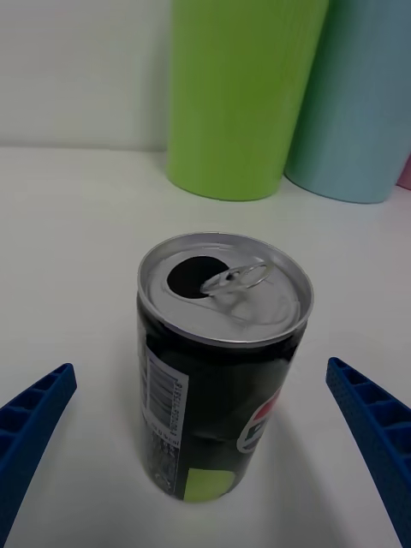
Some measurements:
- Is the spot at pixel (x=253, y=55) more remote from the camera than the spot at pixel (x=89, y=111)? Return a boolean.
- false
- Give the depth of the can at (x=224, y=364) relative to the camera.
- 8.9 cm
- Which of the spot at pixel (x=318, y=288) or the spot at pixel (x=101, y=52) is the shorter distance from the camera?
- the spot at pixel (x=318, y=288)
- camera to the spot at pixel (x=265, y=520) distance pls
- 13.7 cm
- Could you check if the spot at pixel (x=265, y=271) is closer to the camera than 8 cm? Return a boolean.
- false
- distance camera the spot at pixel (x=169, y=125)
- 39.0 cm
- Using depth, how far is the spot at pixel (x=318, y=288) from the can at (x=224, y=364)?
- 19.9 cm
- How far from the spot at pixel (x=265, y=271) is the spot at pixel (x=101, y=52)?
- 44.6 cm
